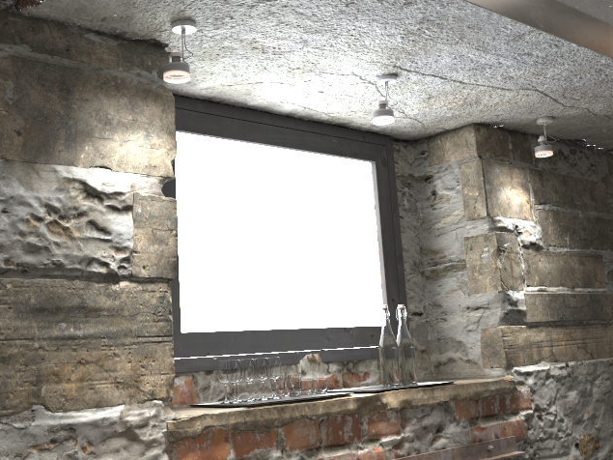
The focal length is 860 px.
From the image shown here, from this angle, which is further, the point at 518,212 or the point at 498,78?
the point at 518,212

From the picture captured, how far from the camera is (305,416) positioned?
8.85 feet

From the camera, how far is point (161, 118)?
8.24 ft

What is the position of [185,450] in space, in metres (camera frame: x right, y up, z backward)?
(-0.33, -0.61, -2.39)

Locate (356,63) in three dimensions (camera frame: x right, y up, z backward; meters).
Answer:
(0.17, 0.55, -2.83)

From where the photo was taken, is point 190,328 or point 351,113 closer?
point 190,328

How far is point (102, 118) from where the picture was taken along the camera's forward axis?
2.37 metres

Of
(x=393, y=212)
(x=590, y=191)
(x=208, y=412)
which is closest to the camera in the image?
(x=208, y=412)

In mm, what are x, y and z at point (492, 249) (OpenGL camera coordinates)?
(786, -82, -3632)

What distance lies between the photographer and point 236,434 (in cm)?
253

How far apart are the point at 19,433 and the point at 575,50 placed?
2078 mm

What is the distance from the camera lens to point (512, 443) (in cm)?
341

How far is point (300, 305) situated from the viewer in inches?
131

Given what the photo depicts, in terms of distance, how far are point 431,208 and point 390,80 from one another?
1.00 meters

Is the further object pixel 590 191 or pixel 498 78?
pixel 590 191

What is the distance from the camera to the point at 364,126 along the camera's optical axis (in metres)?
3.62

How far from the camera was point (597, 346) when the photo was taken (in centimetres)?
406

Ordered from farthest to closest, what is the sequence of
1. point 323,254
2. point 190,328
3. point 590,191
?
1. point 590,191
2. point 323,254
3. point 190,328

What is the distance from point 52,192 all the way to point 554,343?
2.43m

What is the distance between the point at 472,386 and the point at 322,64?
1371 millimetres

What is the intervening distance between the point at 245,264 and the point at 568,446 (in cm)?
166

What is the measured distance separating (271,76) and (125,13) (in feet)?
2.37

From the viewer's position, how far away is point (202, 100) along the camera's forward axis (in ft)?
10.2
